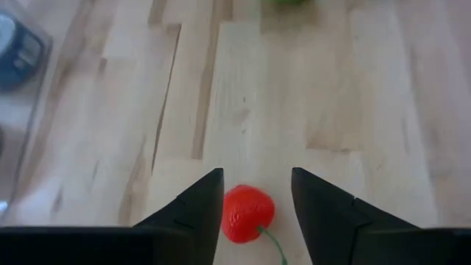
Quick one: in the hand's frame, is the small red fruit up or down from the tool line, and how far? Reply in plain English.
In the end effector frame, the vertical misalignment between the approach axis and the small red fruit is 4 cm down.

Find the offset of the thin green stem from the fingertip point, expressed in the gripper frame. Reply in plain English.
The end effector reaches the thin green stem with its fingertips after moving 1 cm to the right, 6 cm down and 3 cm forward.

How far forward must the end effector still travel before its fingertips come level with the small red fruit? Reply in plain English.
Only counting the approach direction, the small red fruit is forward of the fingertip plane by 4 cm.

